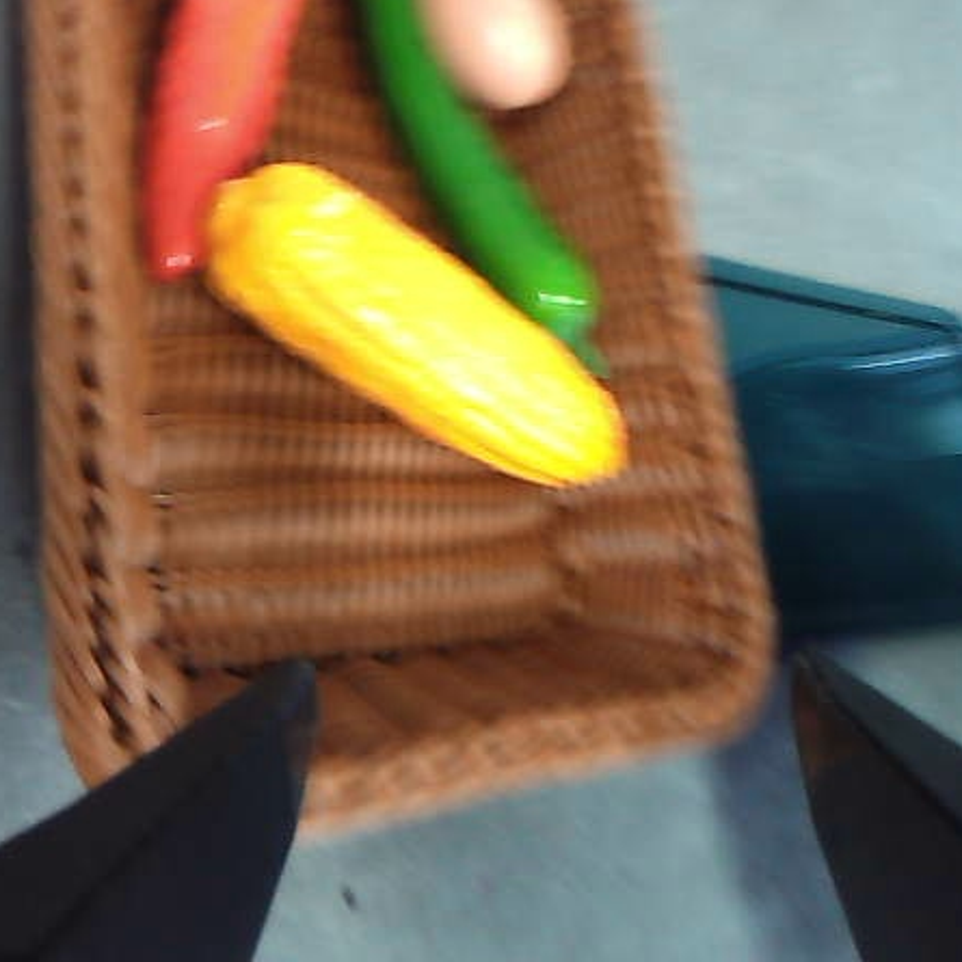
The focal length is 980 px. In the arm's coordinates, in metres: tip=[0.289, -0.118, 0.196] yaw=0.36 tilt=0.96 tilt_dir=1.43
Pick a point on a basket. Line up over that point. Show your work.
Basket: at (109, 465)
Where the gripper would land: (180, 803)
Error right in the image ≈ -0.042 m
Error up in the image ≈ 0.059 m
Image right, in the arm's axes = (cos(yaw), sin(yaw)) = (cos(0.36), sin(0.36)) = (0.936, 0.352)
Image up, in the arm's axes = (-sin(yaw), cos(yaw)) = (-0.352, 0.936)
Move = error right × image right + error up × image up = -0.042 × (0.936, 0.352) + 0.059 × (-0.352, 0.936) = (-0.060, 0.040) m
New position = tip + move = (0.289, -0.118) + (-0.060, 0.040) = (0.229, -0.078) m
Distance to move = √((-0.060)² + 0.040²) = 0.072 m
Lined up before the move (within 0.02 m)? 0.072 ≥ 0.02, so no
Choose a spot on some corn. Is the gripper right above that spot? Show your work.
Corn: at (416, 325)
Where the gripper would land: (180, 803)
Error right in the image ≈ 0.025 m
Error up in the image ≈ 0.117 m
Image right, in the arm's axes = (cos(yaw), sin(yaw)) = (cos(0.36), sin(0.36)) = (0.936, 0.352)
Image up, in the arm's axes = (-sin(yaw), cos(yaw)) = (-0.352, 0.936)
Move = error right × image right + error up × image up = 0.025 × (0.936, 0.352) + 0.117 × (-0.352, 0.936) = (-0.018, 0.118) m
New position = tip + move = (0.289, -0.118) + (-0.018, 0.118) = (0.271, 0.000) m
Distance to move = √((-0.018)² + 0.118²) = 0.119 m
Lined up (within 0.02 m)? 0.119 ≥ 0.02, so no
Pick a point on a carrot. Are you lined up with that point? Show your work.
Carrot: at (228, 76)
Where the gripper would land: (180, 803)
Error right in the image ≈ -0.032 m (measured parallel to the ground, though from here the point appears right of the landing spot)
Error up in the image ≈ 0.179 m
Image right, in the arm's axes = (cos(yaw), sin(yaw)) = (cos(0.36), sin(0.36)) = (0.936, 0.352)
Image up, in the arm's axes = (-sin(yaw), cos(yaw)) = (-0.352, 0.936)
Move = error right × image right + error up × image up = -0.032 × (0.936, 0.352) + 0.179 × (-0.352, 0.936) = (-0.093, 0.156) m
New position = tip + move = (0.289, -0.118) + (-0.093, 0.156) = (0.196, 0.038) m
Distance to move = √((-0.093)² + 0.156²) = 0.182 m
Lined up (within 0.02 m)? 0.182 ≥ 0.02, so no
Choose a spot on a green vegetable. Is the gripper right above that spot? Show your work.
Green vegetable: at (476, 163)
Where the gripper would land: (180, 803)
Error right in the image ≈ 0.049 m
Error up in the image ≈ 0.196 m
Image right, in the arm's axes = (cos(yaw), sin(yaw)) = (cos(0.36), sin(0.36)) = (0.936, 0.352)
Image up, in the arm's axes = (-sin(yaw), cos(yaw)) = (-0.352, 0.936)
Move = error right × image right + error up × image up = 0.049 × (0.936, 0.352) + 0.196 × (-0.352, 0.936) = (-0.023, 0.201) m
New position = tip + move = (0.289, -0.118) + (-0.023, 0.201) = (0.266, 0.083) m
Distance to move = √((-0.023)² + 0.201²) = 0.202 m
Lined up (within 0.02 m)? 0.202 ≥ 0.02, so no
